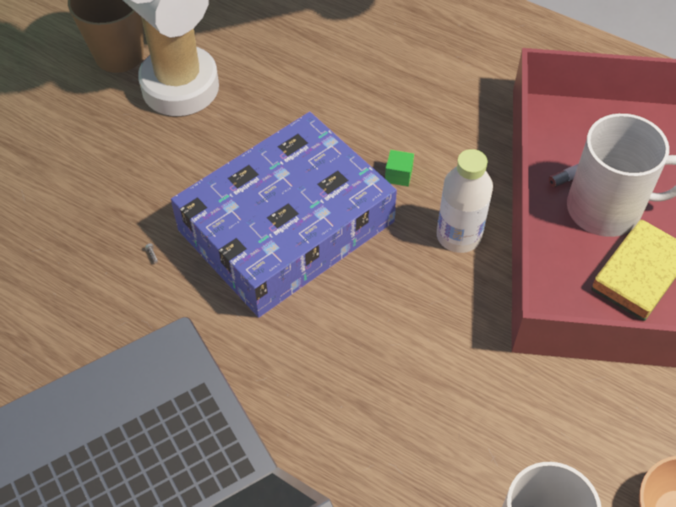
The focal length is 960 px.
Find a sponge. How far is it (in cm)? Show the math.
Position in the image: (639, 270)
Edge pixels: (616, 252), (667, 288)
Size in the image = sqrt((667 - 616)^2 + (288 - 252)^2) = 62 px
Real size ≈ 6.7 cm
Depth = focal length * real size / size in the image = 960 * 6.7 / 62 = 103.7 cm
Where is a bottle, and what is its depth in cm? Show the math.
Position in the image: (465, 203)
Edge pixels: (441, 196), (489, 206)
Size in the image = sqrt((489 - 441)^2 + (206 - 196)^2) = 49 px
Real size ≈ 5.1 cm
Depth = focal length * real size / size in the image = 960 * 5.1 / 49 = 99.9 cm
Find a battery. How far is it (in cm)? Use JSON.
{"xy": [563, 176], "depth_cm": 113.1}
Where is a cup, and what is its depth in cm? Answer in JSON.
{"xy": [110, 38], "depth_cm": 118.5}
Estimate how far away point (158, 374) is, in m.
0.993
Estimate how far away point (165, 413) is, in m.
0.968
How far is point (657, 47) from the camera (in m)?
2.500
